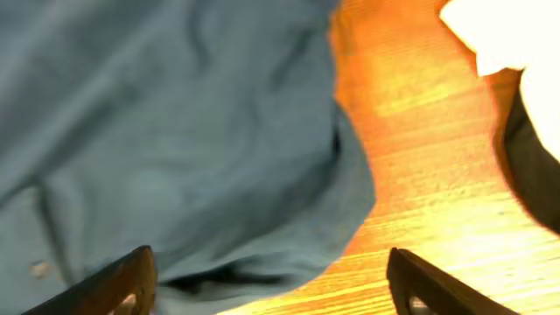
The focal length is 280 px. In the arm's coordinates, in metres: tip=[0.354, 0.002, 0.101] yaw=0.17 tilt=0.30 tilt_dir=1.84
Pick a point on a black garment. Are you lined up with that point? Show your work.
Black garment: at (534, 165)
Going straight down, the gripper lands at: (282, 185)
Offset right in the picture ~ 0.168 m
Offset up in the picture ~ 0.018 m
Picture right, in the arm's axes = (cos(yaw), sin(yaw)) = (cos(0.17), sin(0.17)) = (0.986, 0.169)
Picture up, in the arm's axes = (-sin(yaw), cos(yaw)) = (-0.169, 0.986)
Move = offset right * picture right + offset up * picture up = 0.168 * (0.986, 0.169) + 0.018 * (-0.169, 0.986) = (0.163, 0.046) m
New position = tip + move = (0.354, 0.002) + (0.163, 0.046) = (0.517, 0.048) m
Distance to move = sqrt(0.163**2 + 0.046**2) = 0.169 m
Lined up (within 0.02 m)? 0.169 >= 0.02, so no
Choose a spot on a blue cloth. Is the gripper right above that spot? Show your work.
Blue cloth: at (181, 151)
Going straight down, the gripper lands at: (282, 185)
Offset right in the picture ~ -0.074 m
Offset up in the picture ~ 0.024 m
Picture right, in the arm's axes = (cos(yaw), sin(yaw)) = (cos(0.17), sin(0.17)) = (0.986, 0.169)
Picture up, in the arm's axes = (-sin(yaw), cos(yaw)) = (-0.169, 0.986)
Move = offset right * picture right + offset up * picture up = -0.074 * (0.986, 0.169) + 0.024 * (-0.169, 0.986) = (-0.077, 0.011) m
New position = tip + move = (0.354, 0.002) + (-0.077, 0.011) = (0.277, 0.013) m
Distance to move = sqrt((-0.077)**2 + 0.011**2) = 0.078 m
Lined up (within 0.02 m)? 0.078 >= 0.02, so no
